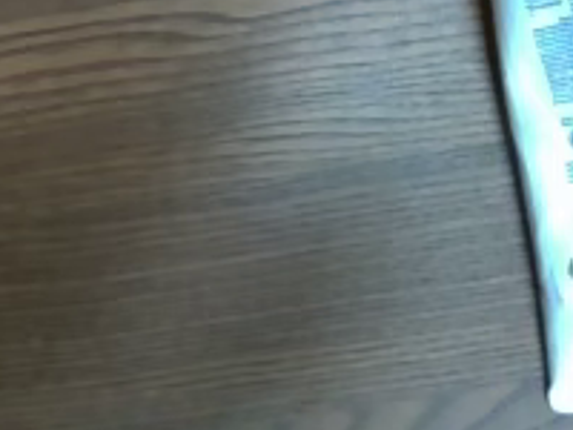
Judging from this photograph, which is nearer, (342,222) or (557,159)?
(557,159)

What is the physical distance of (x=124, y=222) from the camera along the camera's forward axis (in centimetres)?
34.5

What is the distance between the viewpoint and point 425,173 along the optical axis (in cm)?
34.3

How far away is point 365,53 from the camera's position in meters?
0.34

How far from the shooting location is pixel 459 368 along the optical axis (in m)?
0.35

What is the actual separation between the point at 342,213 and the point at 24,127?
12.0cm

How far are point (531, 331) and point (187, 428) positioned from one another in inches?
5.29

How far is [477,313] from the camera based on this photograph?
1.148ft

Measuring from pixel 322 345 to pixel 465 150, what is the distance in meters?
0.09

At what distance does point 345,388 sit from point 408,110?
107 mm

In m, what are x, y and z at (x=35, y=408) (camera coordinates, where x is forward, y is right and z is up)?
(0.353, -0.094, -0.072)

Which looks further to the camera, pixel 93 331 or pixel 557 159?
pixel 93 331

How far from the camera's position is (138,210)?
0.34 meters

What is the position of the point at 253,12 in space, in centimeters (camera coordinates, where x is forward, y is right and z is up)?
(33.6, -1.2, 7.3)

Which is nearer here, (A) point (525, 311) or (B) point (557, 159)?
(B) point (557, 159)

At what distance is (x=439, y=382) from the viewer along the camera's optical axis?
1.159ft

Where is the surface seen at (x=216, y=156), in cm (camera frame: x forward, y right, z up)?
(34.2, -2.5, 2.2)

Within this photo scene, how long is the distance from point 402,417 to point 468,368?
0.102 ft

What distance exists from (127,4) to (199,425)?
0.16m

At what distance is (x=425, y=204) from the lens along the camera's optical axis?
0.34 metres

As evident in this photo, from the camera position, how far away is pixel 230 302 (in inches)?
13.73
